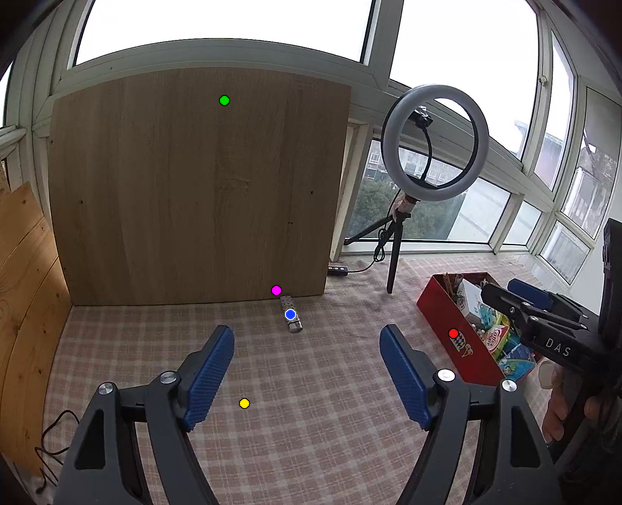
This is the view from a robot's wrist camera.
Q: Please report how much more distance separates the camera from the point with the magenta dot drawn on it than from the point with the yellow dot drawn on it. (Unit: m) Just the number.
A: 0.169
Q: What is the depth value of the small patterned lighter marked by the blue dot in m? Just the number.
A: 0.421
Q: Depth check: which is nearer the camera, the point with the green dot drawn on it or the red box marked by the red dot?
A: point with the green dot drawn on it
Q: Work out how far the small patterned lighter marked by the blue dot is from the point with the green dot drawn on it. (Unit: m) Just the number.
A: 0.374
